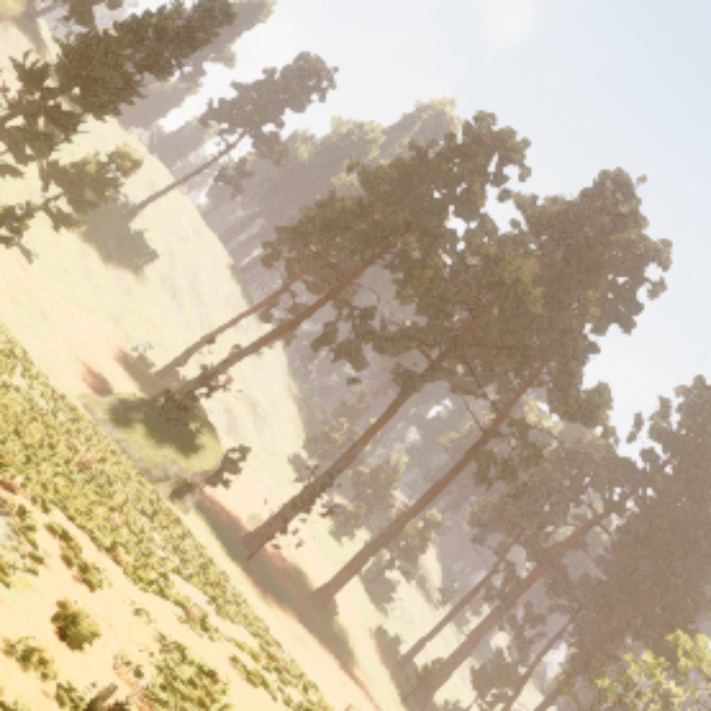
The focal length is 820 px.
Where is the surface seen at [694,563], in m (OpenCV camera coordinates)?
(27.98, 16.76, 67.36)

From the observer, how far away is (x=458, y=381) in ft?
217

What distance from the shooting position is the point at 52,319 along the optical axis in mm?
48832

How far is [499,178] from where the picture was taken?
5567cm

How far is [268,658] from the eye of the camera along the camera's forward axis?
22164 mm

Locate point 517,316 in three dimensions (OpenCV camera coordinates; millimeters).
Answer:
(10941, -2639, 54123)

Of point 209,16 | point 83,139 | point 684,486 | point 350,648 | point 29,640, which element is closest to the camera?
point 29,640

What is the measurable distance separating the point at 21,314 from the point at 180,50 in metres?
15.2

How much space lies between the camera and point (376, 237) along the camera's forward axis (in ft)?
170

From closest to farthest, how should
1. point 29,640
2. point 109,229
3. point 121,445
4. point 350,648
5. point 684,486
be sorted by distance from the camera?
point 29,640, point 121,445, point 350,648, point 684,486, point 109,229

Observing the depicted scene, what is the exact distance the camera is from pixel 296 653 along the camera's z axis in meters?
41.1

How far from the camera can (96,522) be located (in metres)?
21.6

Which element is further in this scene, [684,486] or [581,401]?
[684,486]

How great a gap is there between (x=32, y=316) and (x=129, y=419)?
8.34 metres

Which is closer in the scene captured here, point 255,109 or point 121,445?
point 121,445

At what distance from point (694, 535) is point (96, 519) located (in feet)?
189

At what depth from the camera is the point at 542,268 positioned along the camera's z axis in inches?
2362

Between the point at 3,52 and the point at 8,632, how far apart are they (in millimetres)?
70626

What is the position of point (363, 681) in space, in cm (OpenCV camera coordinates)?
(142, 1983, 5826)

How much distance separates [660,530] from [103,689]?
64.7 m

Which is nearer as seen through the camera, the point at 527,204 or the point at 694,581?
the point at 527,204

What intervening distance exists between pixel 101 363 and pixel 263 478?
24.0m

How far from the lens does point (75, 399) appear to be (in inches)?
1620
